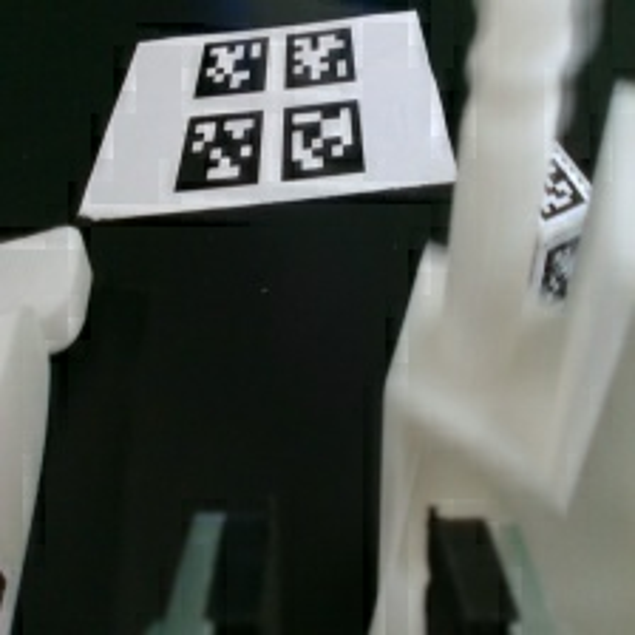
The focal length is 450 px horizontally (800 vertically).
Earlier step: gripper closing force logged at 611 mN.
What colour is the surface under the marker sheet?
Black
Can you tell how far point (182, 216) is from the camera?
about 24.6 centimetres
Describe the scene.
A white sheet with four black-and-white square markers lies on a dark surface. Smooth white objects stand on the left and right, and the one on the right partly hides another item with markers on it. Two blurry gripper fingertips show at the bottom edge.
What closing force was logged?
The logged closing force was 611 mN.
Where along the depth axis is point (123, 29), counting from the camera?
about 36.3 centimetres
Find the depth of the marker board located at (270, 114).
about 29.1 centimetres
